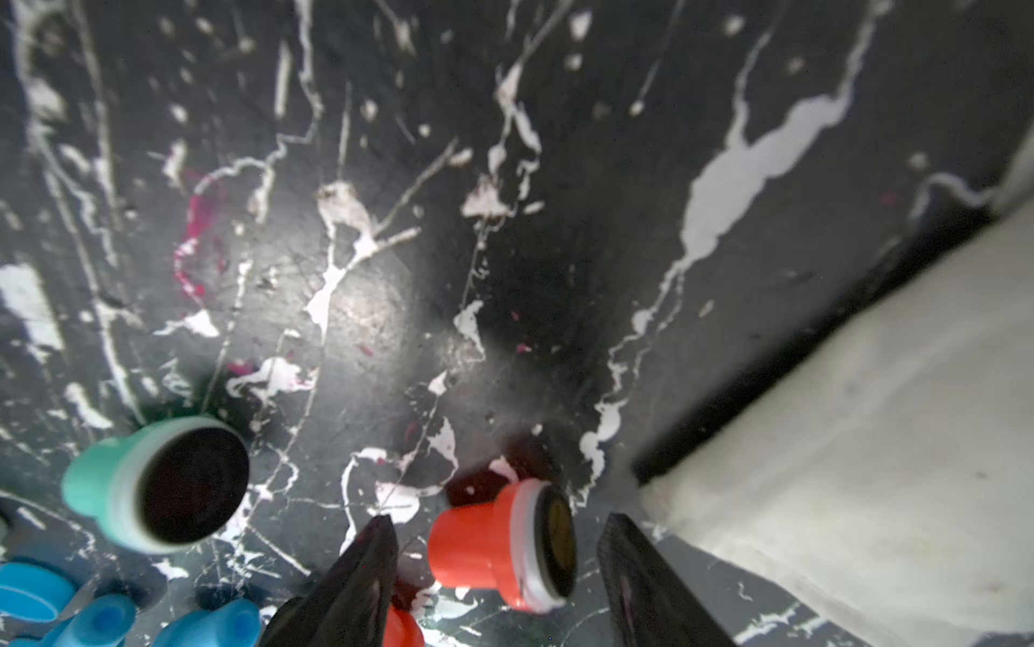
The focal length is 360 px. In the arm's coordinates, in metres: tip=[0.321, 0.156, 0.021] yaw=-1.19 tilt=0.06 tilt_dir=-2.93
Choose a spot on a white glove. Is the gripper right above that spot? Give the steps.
White glove: pixel (838, 447)
Spot straight below the gripper: (504, 534)
Gap right in the picture ≈ 0.076 m
Gap up in the picture ≈ 0.029 m
Picture right, in the arm's axes = (cos(yaw), sin(yaw)) = (cos(-1.19), sin(-1.19)) = (0.372, -0.928)
Picture up, in the arm's axes = (-sin(yaw), cos(yaw)) = (0.928, 0.372)
Move = gap right × picture right + gap up × picture up = 0.076 × (0.372, -0.928) + 0.029 × (0.928, 0.372) = (0.055, -0.060) m
New position = tip + move = (0.321, 0.156) + (0.055, -0.060) = (0.376, 0.096) m
Length of the move = √(0.055² + (-0.060)²) = 0.081 m
Lined up (within 0.02 m)? 0.081 ≥ 0.02, so no
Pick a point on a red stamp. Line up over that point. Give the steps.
Red stamp: pixel (493, 551)
Spot straight below the gripper: (504, 534)
Gap right in the picture ≈ -0.002 m
Gap up in the picture ≈ 0.013 m (measured in the arm's xy plane; from this camera angle, the point appears below the landing spot)
Picture right, in the arm's axes = (cos(yaw), sin(yaw)) = (cos(-1.19), sin(-1.19)) = (0.372, -0.928)
Picture up, in the arm's axes = (-sin(yaw), cos(yaw)) = (0.928, 0.372)
Move = gap right × picture right + gap up × picture up = -0.002 × (0.372, -0.928) + 0.013 × (0.928, 0.372) = (0.011, 0.007) m
New position = tip + move = (0.321, 0.156) + (0.011, 0.007) = (0.332, 0.163) m
Length of the move = √(0.011² + 0.007²) = 0.013 m
Lined up before the move (within 0.02 m)? 0.013 < 0.02, so yes
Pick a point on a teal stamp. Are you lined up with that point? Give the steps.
Teal stamp: pixel (156, 483)
Spot straight below the gripper: (504, 534)
Gap right in the picture ≈ -0.070 m
Gap up in the picture ≈ 0.029 m
Picture right, in the arm's axes = (cos(yaw), sin(yaw)) = (cos(-1.19), sin(-1.19)) = (0.372, -0.928)
Picture up, in the arm's axes = (-sin(yaw), cos(yaw)) = (0.928, 0.372)
Move = gap right × picture right + gap up × picture up = -0.070 × (0.372, -0.928) + 0.029 × (0.928, 0.372) = (0.001, 0.076) m
New position = tip + move = (0.321, 0.156) + (0.001, 0.076) = (0.322, 0.232) m
Length of the move = √(0.001² + 0.076²) = 0.076 m
Lined up (within 0.02 m)? 0.076 ≥ 0.02, so no
